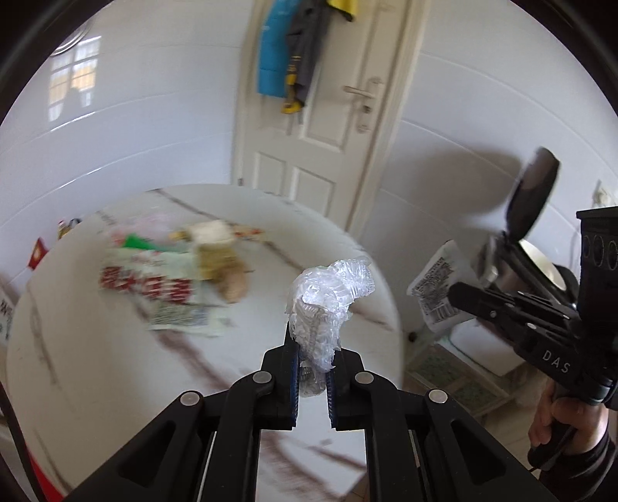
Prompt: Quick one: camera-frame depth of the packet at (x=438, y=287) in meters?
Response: 0.182 meters

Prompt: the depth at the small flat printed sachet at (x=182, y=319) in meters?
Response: 0.245 meters

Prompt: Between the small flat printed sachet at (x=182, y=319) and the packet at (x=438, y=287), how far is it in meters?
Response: 0.262 meters

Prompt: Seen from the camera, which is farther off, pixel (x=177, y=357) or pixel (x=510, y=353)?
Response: Pixel (x=510, y=353)

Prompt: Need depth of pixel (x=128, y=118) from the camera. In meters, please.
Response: 0.770 meters

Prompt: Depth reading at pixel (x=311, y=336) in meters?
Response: 0.097 meters

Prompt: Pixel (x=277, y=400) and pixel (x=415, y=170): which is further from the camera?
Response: Pixel (x=415, y=170)

